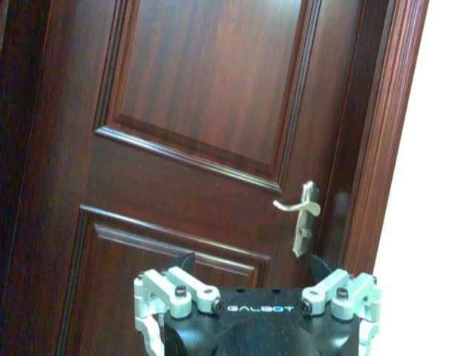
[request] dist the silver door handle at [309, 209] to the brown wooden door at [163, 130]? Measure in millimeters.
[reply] 365 millimeters.
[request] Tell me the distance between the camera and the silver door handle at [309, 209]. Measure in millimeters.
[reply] 572 millimeters.
